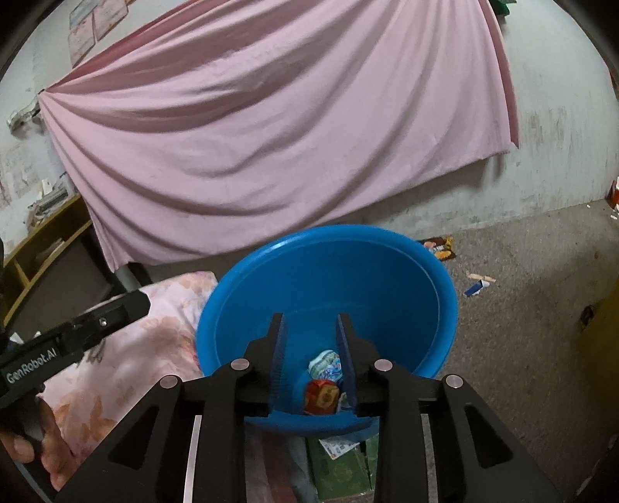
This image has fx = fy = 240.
* **point (479,206) camera depth:** 0.835 metres
* **Euclidean point (396,406)–the round blue plastic basin at pixel (327,286):** 0.313 metres
* **more distant: point (316,406) or point (208,339):** point (316,406)
* **depth to the round blue plastic basin at pixel (327,286):** 0.369 metres
* **3D distance between point (370,254) and point (316,406):** 0.279 metres
* **foreground pick, point (370,254) vs point (277,226):** point (370,254)
* **estimated depth of point (396,406):** 0.056 metres
